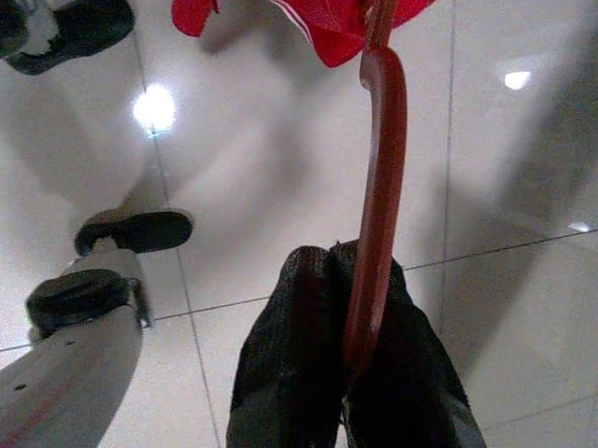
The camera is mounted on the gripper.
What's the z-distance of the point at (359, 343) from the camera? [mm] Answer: 61 millimetres.
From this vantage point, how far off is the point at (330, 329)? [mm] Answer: 64 millimetres.
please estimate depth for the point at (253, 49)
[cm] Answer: 58.5 centimetres.
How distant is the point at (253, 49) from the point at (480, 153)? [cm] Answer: 50.4 centimetres.
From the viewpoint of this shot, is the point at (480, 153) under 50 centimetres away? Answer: No.
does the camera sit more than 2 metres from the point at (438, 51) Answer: No.
